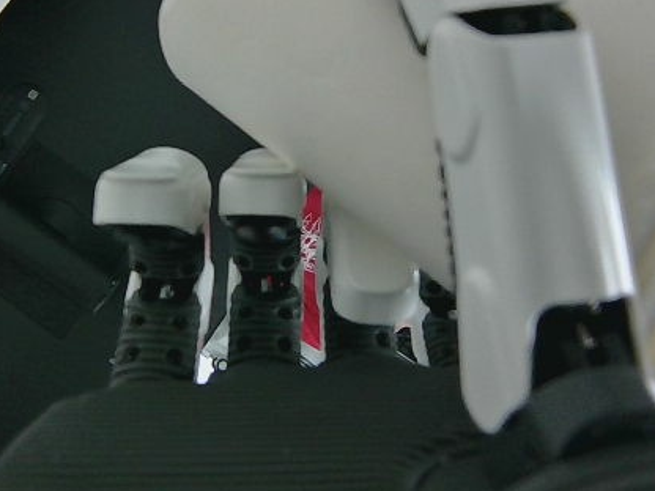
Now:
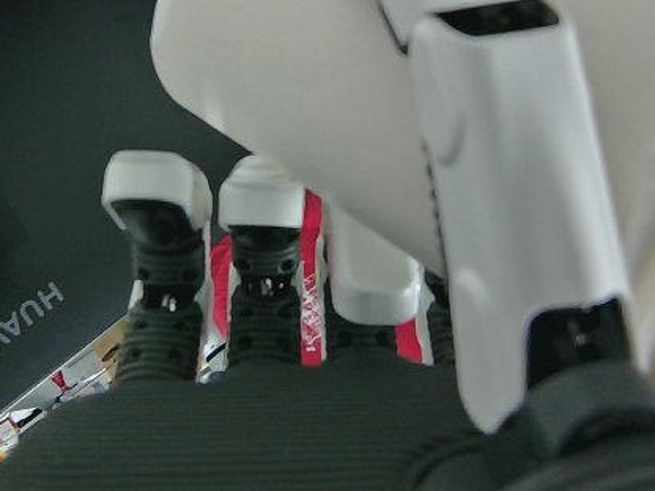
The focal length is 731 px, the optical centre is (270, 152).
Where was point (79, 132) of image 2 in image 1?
[157, 108]
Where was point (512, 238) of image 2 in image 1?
moved
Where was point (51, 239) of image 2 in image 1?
hidden
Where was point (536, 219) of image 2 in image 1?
moved
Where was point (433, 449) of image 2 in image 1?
on the gripper
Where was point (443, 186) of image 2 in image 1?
moved
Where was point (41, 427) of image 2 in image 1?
on the gripper
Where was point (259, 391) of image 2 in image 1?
on the gripper
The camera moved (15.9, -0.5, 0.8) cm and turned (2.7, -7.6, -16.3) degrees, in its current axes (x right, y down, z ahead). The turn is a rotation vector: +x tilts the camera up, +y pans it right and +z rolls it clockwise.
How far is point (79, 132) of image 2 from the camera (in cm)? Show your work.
Same point in image 1: (157, 108)
Lens distortion: small
Without the rotation = (157, 108) rotated by (-2.7, 7.6, 16.3) degrees = (266, 126)
Disparity in x = 266 - 79 = 187 px
Pixels from centre = 266 - 270 = -4 px
Depth = (focal length * move right - pixels from centre * move ahead) / disparity = (731 * 15.9 - (-4) * 0.8) / 187 = (11622.9 - (-3.2)) / 187 = 11626.1 / 187 = 62.2 cm
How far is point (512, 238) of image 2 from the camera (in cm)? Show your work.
Same point in image 1: it moved, so can't triangulate
Depth ~ 8.1 cm
